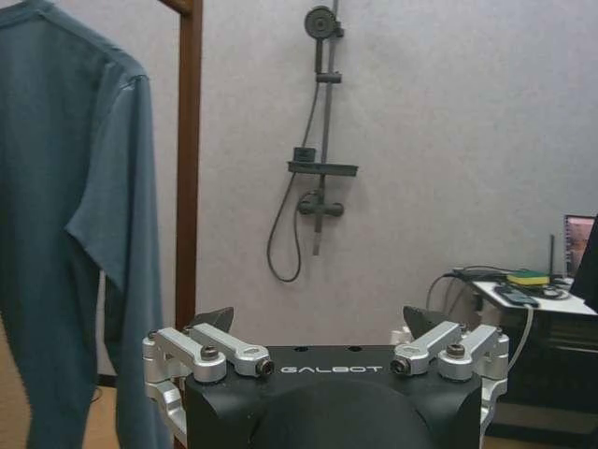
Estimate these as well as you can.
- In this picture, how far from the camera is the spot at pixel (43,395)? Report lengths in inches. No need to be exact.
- 21 in from the camera.
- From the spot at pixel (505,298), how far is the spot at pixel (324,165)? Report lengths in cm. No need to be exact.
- ~78 cm
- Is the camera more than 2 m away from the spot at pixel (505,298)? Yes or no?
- no
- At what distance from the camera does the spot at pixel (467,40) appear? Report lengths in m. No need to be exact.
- 1.46 m, roughly.
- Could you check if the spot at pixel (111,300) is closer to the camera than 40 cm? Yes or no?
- no
